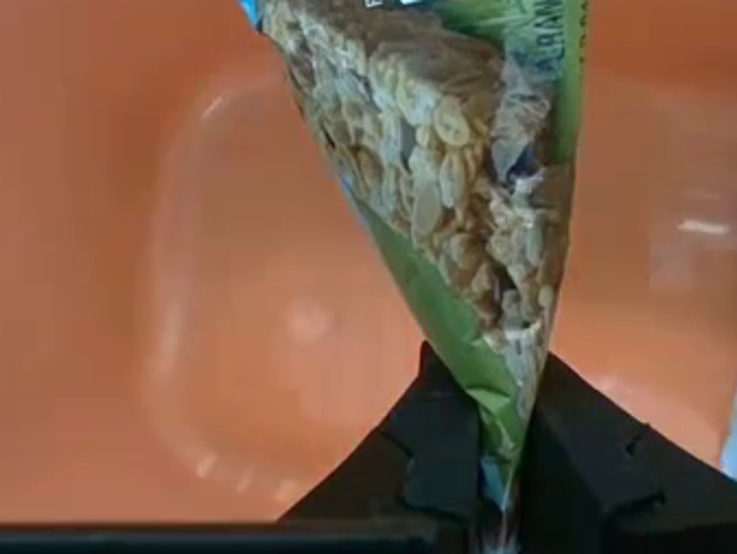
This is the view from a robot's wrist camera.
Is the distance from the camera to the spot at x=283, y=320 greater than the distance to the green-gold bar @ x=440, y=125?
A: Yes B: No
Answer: A
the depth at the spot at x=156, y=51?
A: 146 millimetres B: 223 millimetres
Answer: B
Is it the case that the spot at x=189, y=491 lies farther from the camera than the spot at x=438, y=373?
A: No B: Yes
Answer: B
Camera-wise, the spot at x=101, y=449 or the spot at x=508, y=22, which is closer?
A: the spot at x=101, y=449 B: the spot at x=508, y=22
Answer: B
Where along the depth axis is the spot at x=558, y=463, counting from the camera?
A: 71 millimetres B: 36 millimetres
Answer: A
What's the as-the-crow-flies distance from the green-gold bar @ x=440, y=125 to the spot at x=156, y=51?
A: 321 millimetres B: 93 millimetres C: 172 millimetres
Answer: C
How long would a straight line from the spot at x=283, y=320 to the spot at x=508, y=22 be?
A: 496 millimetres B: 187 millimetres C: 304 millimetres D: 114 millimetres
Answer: B
